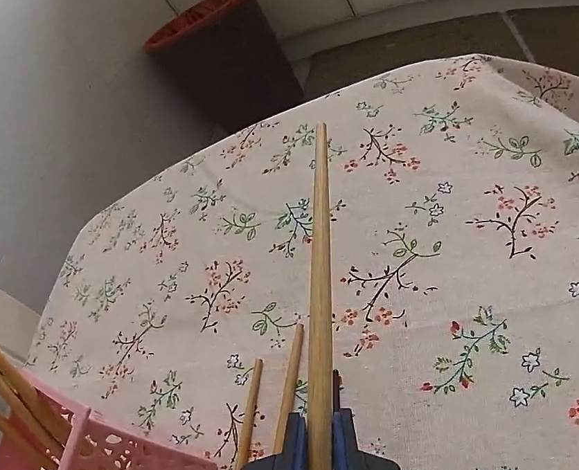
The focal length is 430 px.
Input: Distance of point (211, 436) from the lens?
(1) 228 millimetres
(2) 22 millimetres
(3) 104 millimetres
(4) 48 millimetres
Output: 1
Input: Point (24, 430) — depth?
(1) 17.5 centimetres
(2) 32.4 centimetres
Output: 1
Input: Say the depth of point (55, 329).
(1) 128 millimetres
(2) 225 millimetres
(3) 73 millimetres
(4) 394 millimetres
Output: 4
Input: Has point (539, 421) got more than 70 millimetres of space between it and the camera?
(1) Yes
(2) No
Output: 1
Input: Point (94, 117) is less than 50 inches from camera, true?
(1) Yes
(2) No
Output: 1
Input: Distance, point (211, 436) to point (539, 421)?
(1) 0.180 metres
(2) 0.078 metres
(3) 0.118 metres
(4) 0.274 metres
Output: 1
